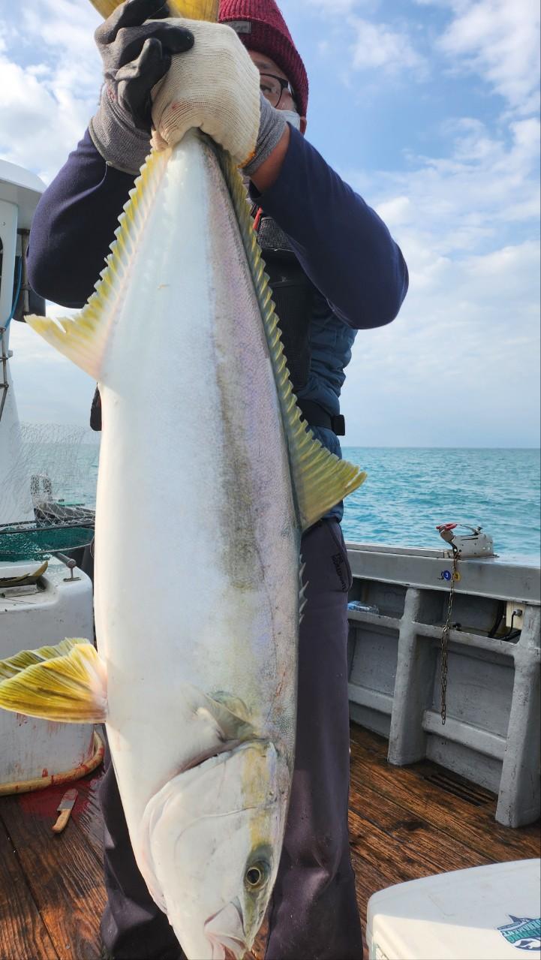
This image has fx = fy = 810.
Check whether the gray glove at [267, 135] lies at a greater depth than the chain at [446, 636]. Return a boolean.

false

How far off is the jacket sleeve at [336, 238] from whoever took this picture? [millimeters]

883 millimeters

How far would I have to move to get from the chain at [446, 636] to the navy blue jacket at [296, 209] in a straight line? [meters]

1.413 meters

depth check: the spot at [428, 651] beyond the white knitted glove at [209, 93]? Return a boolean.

true

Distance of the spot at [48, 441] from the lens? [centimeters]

225.5 centimeters

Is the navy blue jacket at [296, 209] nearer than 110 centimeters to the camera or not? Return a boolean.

true

